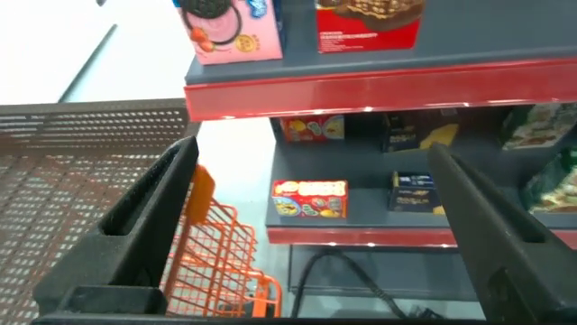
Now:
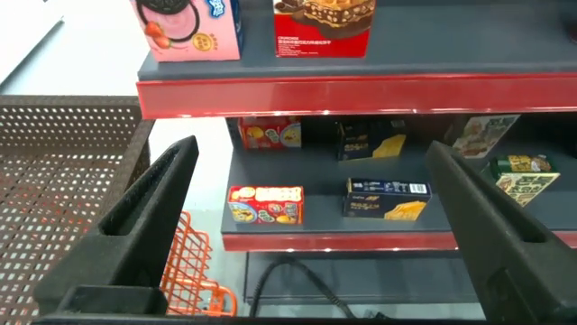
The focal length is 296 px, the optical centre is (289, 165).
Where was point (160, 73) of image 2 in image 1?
[205, 76]
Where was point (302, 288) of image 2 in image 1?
[346, 280]
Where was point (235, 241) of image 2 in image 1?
[279, 234]
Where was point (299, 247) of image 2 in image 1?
[342, 241]
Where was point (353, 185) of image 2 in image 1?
[400, 179]
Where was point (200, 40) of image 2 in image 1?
[243, 41]
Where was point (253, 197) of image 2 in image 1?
[297, 191]
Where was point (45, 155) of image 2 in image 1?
[107, 156]
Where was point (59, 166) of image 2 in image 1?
[119, 166]
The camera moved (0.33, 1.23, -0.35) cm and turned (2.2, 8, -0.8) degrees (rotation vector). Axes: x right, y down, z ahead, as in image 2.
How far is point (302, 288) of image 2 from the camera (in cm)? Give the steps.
Same point in image 1: (346, 280)
Lens distortion: small
Corrected for the turn = (346, 280) rotated by (-2.2, -8, 0.8) degrees = (303, 292)
Disparity in y = 292 − 288 = 4 px, too small to triangulate
Estimated depth ≈ 107.5 cm
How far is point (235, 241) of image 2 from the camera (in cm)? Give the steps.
Same point in image 1: (279, 234)
Lens distortion: small
Corrected for the turn = (279, 234) rotated by (-2.2, -8, 0.8) degrees = (236, 247)
Disparity in y = 247 − 241 = 6 px, too small to triangulate
Estimated depth ≈ 72.1 cm
